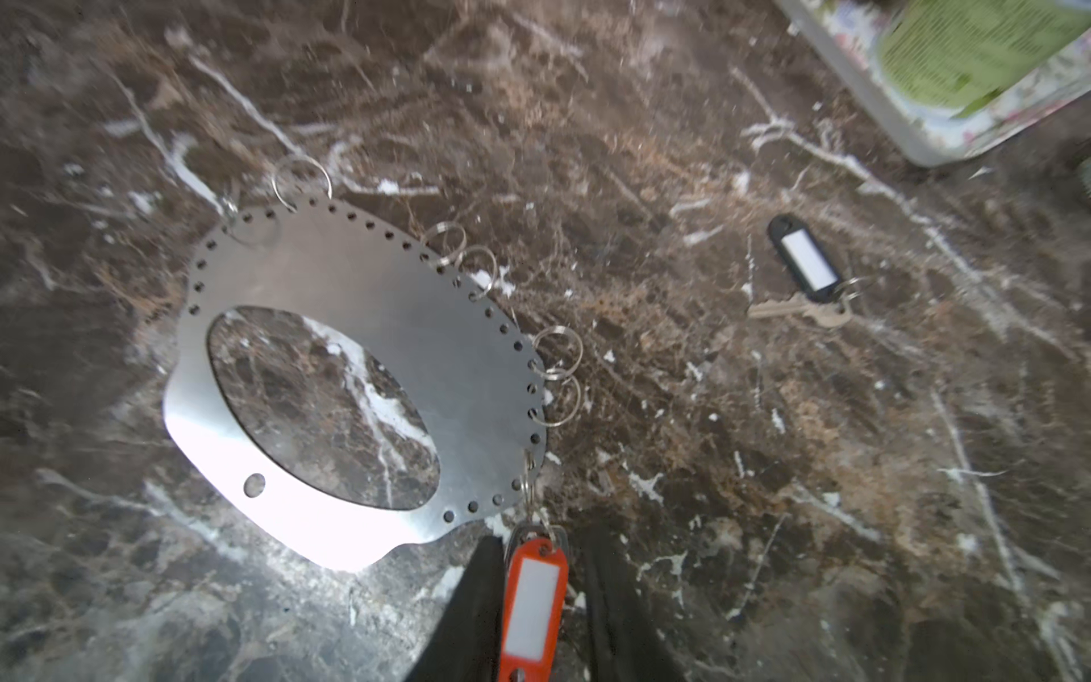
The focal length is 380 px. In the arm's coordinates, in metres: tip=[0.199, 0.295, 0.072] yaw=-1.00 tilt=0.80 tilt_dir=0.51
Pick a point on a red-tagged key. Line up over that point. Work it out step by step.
Red-tagged key: pixel (534, 602)
Where the gripper would land: (531, 527)
Offset right in the picture ~ 0.002 m
Offset up in the picture ~ -0.024 m
Picture right, in the arm's axes = (cos(yaw), sin(yaw)) = (cos(-1.00), sin(-1.00)) = (0.540, -0.841)
Picture up, in the arm's axes = (-sin(yaw), cos(yaw)) = (0.841, 0.540)
Move = offset right * picture right + offset up * picture up = 0.002 * (0.540, -0.841) + (-0.024) * (0.841, 0.540) = (-0.019, -0.015) m
Goal = tip + move = (0.199, 0.295) + (-0.019, -0.015) = (0.180, 0.280) m
Distance to move = sqrt((-0.019)**2 + (-0.015)**2) = 0.024 m
Lined up already (within 0.02 m)? 0.024 >= 0.02, so no
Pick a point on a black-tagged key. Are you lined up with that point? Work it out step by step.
Black-tagged key: pixel (805, 259)
Where the gripper would land: (531, 527)
Offset right in the picture ~ 0.138 m
Offset up in the picture ~ 0.112 m
Picture right, in the arm's axes = (cos(yaw), sin(yaw)) = (cos(-1.00), sin(-1.00)) = (0.540, -0.841)
Picture up, in the arm's axes = (-sin(yaw), cos(yaw)) = (0.841, 0.540)
Move = offset right * picture right + offset up * picture up = 0.138 * (0.540, -0.841) + 0.112 * (0.841, 0.540) = (0.169, -0.056) m
Goal = tip + move = (0.199, 0.295) + (0.169, -0.056) = (0.368, 0.239) m
Distance to move = sqrt(0.169**2 + (-0.056)**2) = 0.178 m
Lined up (within 0.02 m)? 0.178 >= 0.02, so no
